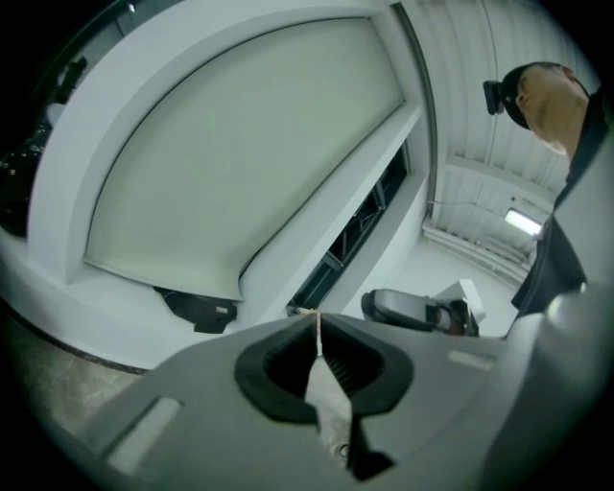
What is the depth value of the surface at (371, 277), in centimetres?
Around 129.0 cm
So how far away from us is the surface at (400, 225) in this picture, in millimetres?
Around 1265 mm
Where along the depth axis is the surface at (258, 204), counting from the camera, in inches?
Around 23.4 in
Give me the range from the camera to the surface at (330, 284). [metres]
Around 1.354 m
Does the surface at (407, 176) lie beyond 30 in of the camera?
Yes
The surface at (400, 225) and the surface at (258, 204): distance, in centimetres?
Around 127.8 cm
